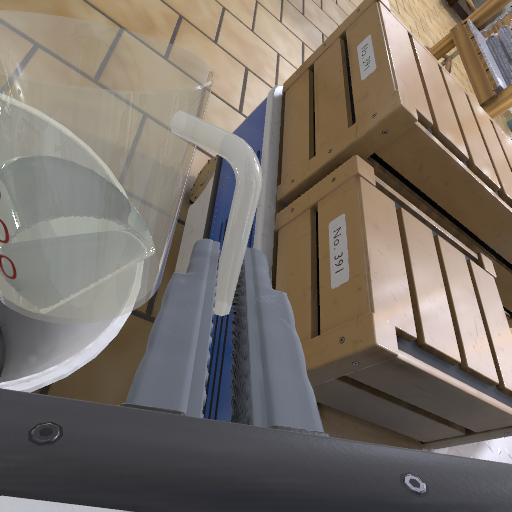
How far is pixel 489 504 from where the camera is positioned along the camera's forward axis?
0.07 m

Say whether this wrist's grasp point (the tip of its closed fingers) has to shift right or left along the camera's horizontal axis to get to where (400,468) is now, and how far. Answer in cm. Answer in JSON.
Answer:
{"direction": "right", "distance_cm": 3.8}

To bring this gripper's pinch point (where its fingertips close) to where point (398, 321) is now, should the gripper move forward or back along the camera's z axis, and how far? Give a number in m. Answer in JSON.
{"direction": "forward", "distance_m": 0.164}

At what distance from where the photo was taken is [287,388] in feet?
0.35

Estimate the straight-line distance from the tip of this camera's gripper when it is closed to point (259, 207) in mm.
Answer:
347

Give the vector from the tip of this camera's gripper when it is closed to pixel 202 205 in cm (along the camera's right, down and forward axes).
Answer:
(-7.4, -8.8, 52.1)

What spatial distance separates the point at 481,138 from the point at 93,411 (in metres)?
0.66

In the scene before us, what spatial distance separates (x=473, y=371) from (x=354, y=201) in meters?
0.20

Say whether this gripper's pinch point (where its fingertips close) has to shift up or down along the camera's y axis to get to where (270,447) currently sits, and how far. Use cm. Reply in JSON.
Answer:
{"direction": "down", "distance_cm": 2.6}

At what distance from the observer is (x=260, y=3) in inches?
59.36

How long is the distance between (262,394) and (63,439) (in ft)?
0.16

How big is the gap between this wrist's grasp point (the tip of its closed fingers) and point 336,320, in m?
0.20

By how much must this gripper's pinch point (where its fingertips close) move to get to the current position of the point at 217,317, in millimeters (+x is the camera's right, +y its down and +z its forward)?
(-31, 65, 302)

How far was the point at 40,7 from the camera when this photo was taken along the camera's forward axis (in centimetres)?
83.1

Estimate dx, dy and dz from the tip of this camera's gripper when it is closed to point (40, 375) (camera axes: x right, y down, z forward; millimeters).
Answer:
(-116, 66, 59)

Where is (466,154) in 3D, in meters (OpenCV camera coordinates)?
(0.247, -0.119, 0.520)

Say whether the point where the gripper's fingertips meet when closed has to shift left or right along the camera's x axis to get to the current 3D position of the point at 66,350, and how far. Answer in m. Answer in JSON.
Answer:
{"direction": "left", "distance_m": 0.139}

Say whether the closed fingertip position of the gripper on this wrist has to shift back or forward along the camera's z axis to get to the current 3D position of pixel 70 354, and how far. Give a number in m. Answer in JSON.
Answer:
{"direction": "forward", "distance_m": 0.116}

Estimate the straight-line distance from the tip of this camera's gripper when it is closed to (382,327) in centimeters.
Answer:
18.8

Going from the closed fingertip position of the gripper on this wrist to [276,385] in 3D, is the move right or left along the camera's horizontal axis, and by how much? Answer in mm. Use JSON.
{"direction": "right", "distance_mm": 19}
